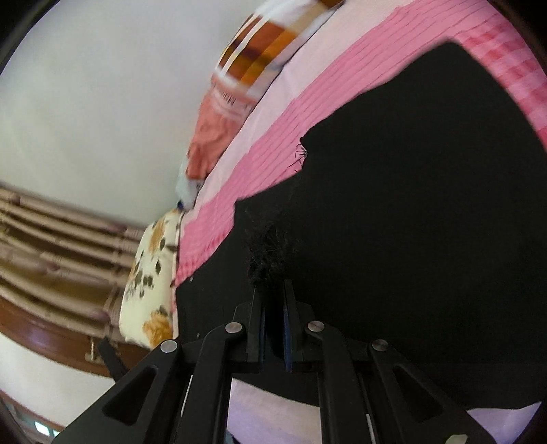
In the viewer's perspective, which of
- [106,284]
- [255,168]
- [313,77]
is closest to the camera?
[313,77]

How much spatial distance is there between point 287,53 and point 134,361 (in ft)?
5.075

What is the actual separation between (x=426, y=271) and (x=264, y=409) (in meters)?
0.210

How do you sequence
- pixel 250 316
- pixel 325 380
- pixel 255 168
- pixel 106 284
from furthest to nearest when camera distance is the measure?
1. pixel 106 284
2. pixel 255 168
3. pixel 250 316
4. pixel 325 380

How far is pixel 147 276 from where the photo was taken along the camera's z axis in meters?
0.749

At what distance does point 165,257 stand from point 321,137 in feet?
2.485

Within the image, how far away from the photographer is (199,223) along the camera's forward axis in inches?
22.51

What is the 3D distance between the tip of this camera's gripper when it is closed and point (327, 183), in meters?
0.081

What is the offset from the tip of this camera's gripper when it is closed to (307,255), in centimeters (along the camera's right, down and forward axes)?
(2.2, -2.0, 0.9)

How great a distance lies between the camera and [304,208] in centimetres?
15.2

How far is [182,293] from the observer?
40.2 centimetres

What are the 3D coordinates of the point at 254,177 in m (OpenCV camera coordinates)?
(-0.029, -0.086, 0.337)

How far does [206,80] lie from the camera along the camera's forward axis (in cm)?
49.8

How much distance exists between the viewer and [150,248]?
81.8cm

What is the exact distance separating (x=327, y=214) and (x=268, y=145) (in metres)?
0.231

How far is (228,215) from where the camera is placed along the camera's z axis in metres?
0.398

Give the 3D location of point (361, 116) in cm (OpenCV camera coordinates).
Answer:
(6.5, -8.3, 12.8)

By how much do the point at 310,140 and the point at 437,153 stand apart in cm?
10.3

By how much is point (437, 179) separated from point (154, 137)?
2.770ft

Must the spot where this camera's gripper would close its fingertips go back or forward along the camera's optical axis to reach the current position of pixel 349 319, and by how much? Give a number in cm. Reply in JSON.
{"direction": "back", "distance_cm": 1.9}

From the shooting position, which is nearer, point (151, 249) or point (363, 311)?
point (363, 311)

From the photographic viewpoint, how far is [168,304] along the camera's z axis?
2.225 feet

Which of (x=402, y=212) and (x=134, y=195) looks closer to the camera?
(x=402, y=212)

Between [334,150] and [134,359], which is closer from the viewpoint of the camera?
[334,150]

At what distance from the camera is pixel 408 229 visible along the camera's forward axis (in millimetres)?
98

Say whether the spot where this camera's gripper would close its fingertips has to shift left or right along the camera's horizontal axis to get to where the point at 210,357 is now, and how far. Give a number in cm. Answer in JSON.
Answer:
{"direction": "left", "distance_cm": 2.2}

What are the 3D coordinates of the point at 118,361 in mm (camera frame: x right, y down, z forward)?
(-264, 225, 234)
